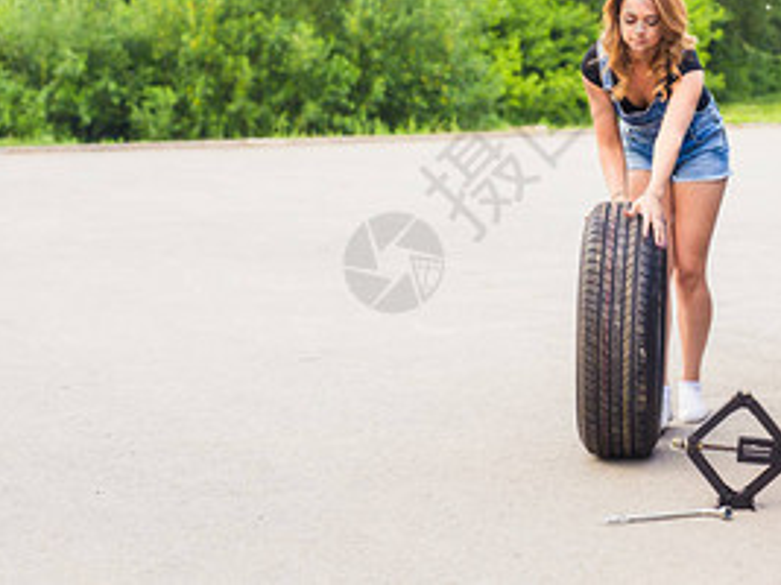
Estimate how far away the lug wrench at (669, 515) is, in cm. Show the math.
Opposite edges: (606, 519), (733, 513)
Real span parallel to the image plane ≈ 34.4 cm
Span in pixels = √((733 − 606)² + (519 − 513)²) = 127 px
Focal length ≈ 1870 px
Distance = focal length × real span ÷ span in pixels = 1870 × 34.4 ÷ 127 = 506.5 cm
